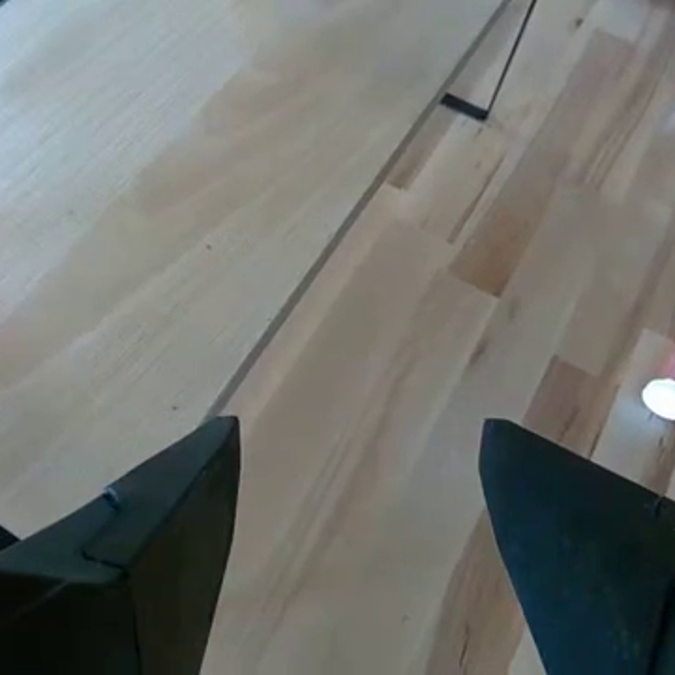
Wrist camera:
[request] Moving sideways, through which edge could the white cap seen at (670, 400) leave the frame after the shorter trip: left or right?
[reply] right
[request] If only the gripper can be moved, which way, left or right, should it go in the camera image to line up with the white cap seen at (670, 400)?
[reply] right
